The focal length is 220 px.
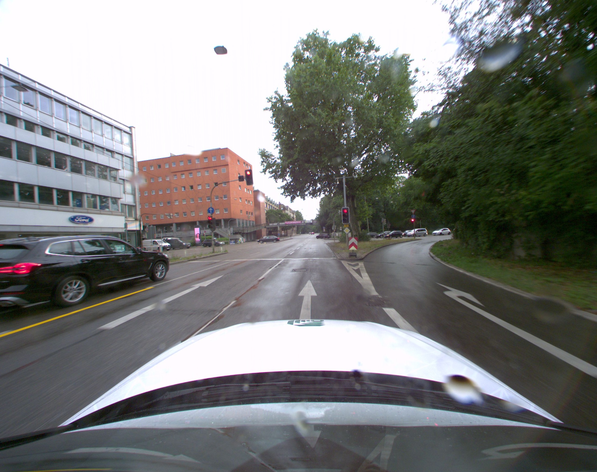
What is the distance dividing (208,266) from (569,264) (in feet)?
48.5

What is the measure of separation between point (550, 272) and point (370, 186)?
29634mm

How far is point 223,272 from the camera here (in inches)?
373

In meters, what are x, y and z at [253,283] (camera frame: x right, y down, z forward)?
(-1.56, 1.53, 7.04)

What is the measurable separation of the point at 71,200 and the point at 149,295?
1022 inches

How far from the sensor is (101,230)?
81.8ft

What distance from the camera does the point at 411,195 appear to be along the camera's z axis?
1391cm

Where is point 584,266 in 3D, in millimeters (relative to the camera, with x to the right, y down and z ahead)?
(9524, 1065, 7542)

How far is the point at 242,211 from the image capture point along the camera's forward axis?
73434mm

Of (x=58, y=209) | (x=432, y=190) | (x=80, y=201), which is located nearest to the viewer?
(x=432, y=190)

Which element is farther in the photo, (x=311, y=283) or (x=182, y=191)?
(x=182, y=191)

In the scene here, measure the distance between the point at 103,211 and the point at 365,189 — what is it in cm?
3144

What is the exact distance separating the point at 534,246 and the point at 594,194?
685cm

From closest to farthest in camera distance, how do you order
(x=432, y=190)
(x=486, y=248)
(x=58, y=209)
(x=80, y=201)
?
1. (x=486, y=248)
2. (x=432, y=190)
3. (x=58, y=209)
4. (x=80, y=201)

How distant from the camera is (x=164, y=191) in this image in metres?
70.2

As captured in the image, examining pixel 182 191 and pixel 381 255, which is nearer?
pixel 381 255

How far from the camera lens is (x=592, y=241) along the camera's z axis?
311 inches

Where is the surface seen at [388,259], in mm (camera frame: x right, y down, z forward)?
(4965, 1437, 12900)

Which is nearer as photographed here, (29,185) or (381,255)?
(381,255)

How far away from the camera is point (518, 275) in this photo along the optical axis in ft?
23.2

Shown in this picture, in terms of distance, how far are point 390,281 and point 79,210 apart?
100.0ft

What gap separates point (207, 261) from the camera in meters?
14.3

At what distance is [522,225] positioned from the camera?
33.6 ft
